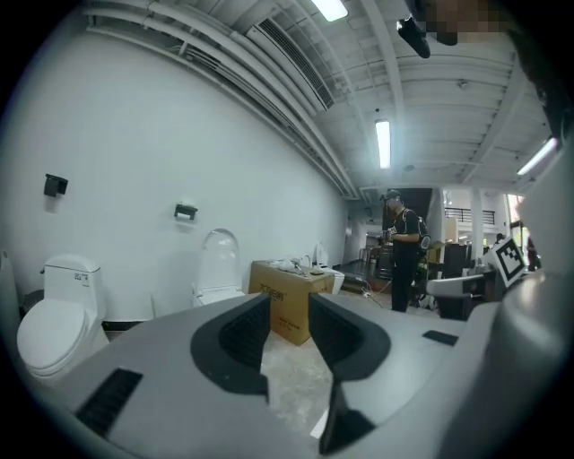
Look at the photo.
Which is closest to the camera between point (282, 238) and point (263, 299)? point (263, 299)
Where along the depth axis is point (352, 203), counting from the camera in m? 4.93 meters
Less than 2 meters between the lens and point (305, 188)? Yes or no? no
Of the two, point (216, 229) and point (363, 253), which one is farther back? point (363, 253)
